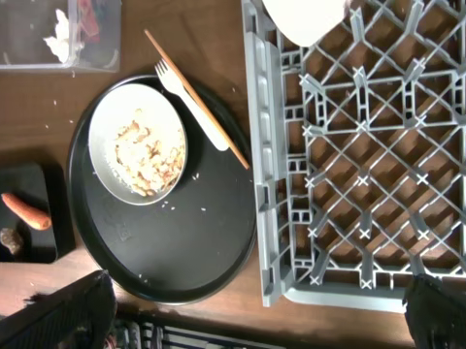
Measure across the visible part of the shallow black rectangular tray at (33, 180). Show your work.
True size ~ 19.3 cm
Edge pixels: (7, 166), (19, 261)
Size in the image = sqrt((19 - 7)**2 + (261 - 166)**2) = 96 px
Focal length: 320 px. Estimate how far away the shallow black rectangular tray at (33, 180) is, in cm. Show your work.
Depth = focal length * true size / size in the image = 320 * 19.3 / 96 = 64.3 cm
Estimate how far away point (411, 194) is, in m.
0.374
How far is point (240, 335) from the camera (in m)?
0.482
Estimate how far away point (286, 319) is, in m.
0.453
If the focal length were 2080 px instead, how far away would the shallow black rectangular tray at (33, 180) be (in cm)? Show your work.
Depth = focal length * true size / size in the image = 2080 * 19.3 / 96 = 418.2 cm
